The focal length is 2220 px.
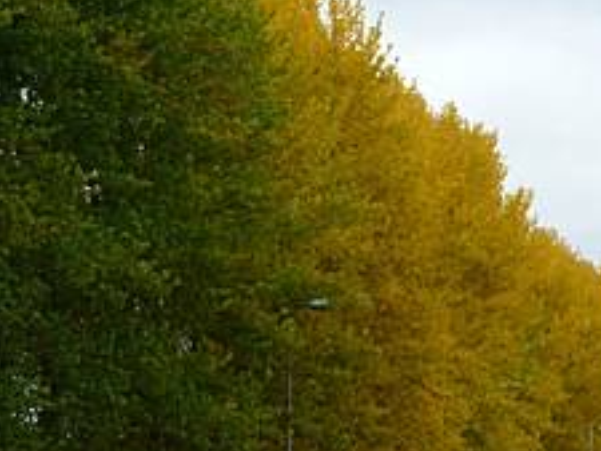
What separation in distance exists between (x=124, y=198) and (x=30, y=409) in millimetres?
7341

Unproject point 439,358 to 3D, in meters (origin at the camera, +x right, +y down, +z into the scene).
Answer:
(4.33, 4.16, 68.87)

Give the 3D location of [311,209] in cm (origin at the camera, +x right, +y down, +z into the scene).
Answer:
(28, -42, 5843)

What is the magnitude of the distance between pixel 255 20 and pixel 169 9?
14.3 ft

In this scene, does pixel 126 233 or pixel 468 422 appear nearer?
pixel 126 233

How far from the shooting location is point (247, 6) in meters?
55.2

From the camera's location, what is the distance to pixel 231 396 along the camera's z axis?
55.1 metres

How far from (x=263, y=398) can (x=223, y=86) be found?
35.7 ft

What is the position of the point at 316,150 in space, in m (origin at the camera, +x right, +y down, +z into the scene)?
(0.44, -2.06, 61.01)

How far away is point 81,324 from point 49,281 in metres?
2.17

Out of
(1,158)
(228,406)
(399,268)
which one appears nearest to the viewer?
(1,158)

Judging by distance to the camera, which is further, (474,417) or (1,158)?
(474,417)

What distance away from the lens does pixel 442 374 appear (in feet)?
228

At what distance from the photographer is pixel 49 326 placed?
46.6 metres

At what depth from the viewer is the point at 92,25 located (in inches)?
1902

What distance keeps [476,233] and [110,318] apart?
2763 cm

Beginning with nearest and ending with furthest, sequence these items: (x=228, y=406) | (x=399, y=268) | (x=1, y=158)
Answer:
(x=1, y=158) → (x=228, y=406) → (x=399, y=268)

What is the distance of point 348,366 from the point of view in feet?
208

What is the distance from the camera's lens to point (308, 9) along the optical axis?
220 ft

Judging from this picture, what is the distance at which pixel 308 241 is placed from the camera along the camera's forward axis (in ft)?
194

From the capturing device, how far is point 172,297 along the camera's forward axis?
55.0 meters

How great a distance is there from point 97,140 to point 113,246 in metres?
4.21

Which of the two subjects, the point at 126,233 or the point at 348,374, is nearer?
the point at 126,233
